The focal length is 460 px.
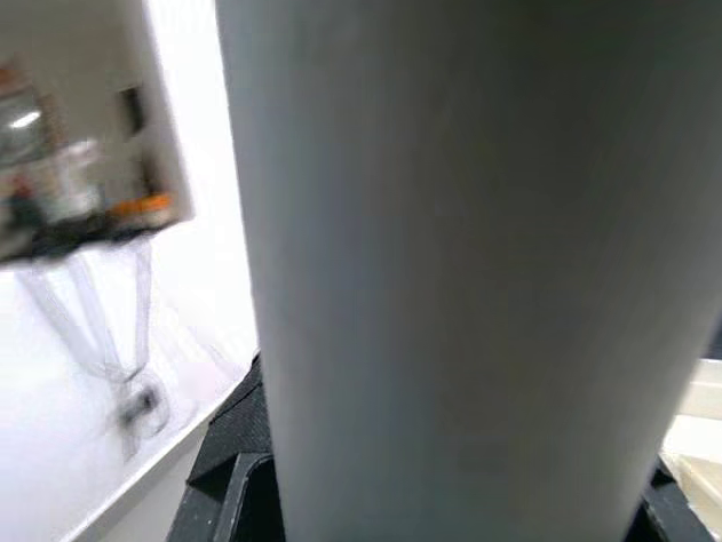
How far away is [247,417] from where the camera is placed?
74 millimetres

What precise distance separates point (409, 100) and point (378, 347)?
2.7 centimetres

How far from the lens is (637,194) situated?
0.159ft

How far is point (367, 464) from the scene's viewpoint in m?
0.056

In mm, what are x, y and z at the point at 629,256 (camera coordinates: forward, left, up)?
(49, -29, 2)

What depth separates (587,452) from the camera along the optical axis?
0.178 feet

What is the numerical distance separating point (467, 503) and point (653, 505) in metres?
0.027

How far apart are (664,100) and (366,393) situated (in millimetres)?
45

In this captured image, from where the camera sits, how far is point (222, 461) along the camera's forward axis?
6.8 centimetres

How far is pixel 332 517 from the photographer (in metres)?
0.062

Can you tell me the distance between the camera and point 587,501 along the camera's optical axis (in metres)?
0.058

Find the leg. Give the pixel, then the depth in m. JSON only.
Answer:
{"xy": [453, 271], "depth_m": 0.049}

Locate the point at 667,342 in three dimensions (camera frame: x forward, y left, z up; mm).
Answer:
(52, -35, -8)

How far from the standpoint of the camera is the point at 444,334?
0.164 feet

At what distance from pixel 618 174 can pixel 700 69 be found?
0.013 m
